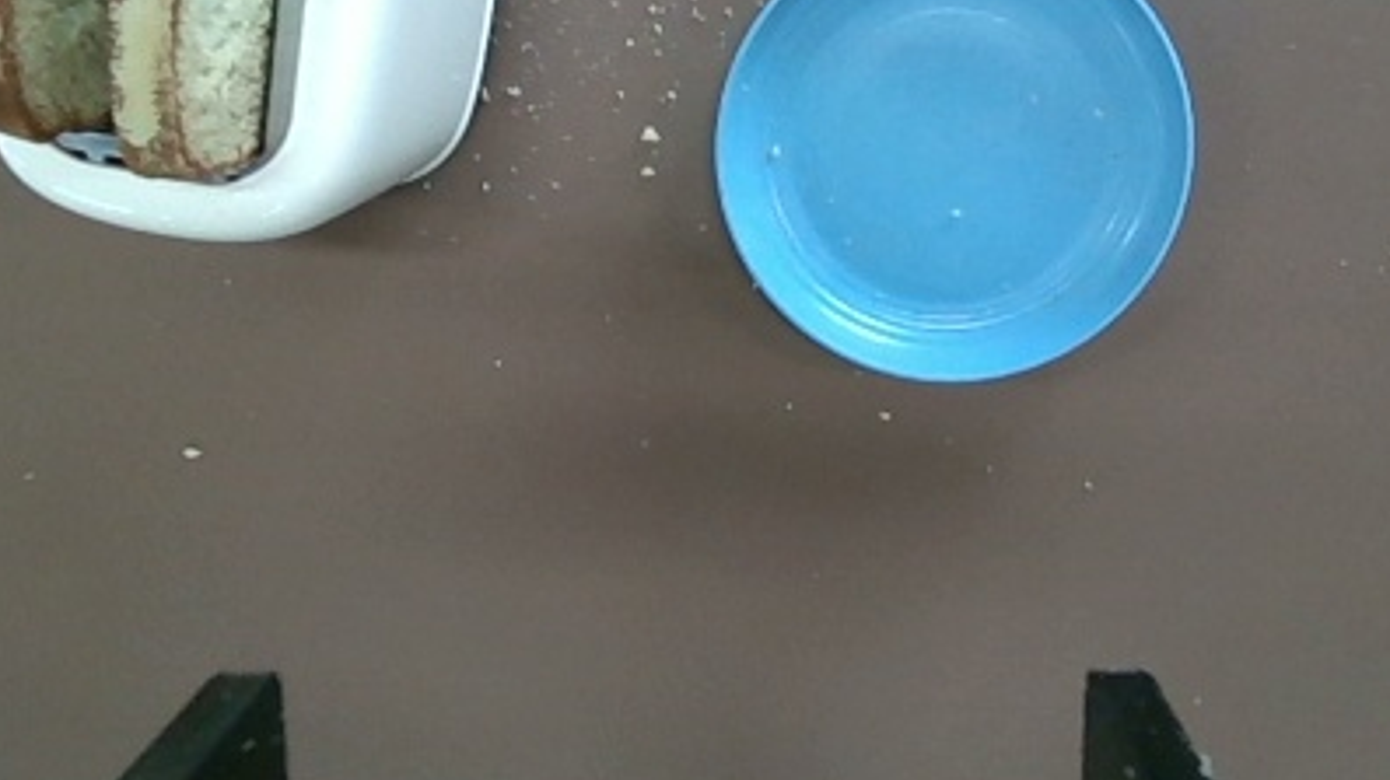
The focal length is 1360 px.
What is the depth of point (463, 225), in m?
0.60
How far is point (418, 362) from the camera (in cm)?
61.1
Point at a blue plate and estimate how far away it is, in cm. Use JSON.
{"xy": [954, 124], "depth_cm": 57.9}
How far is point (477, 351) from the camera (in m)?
0.61
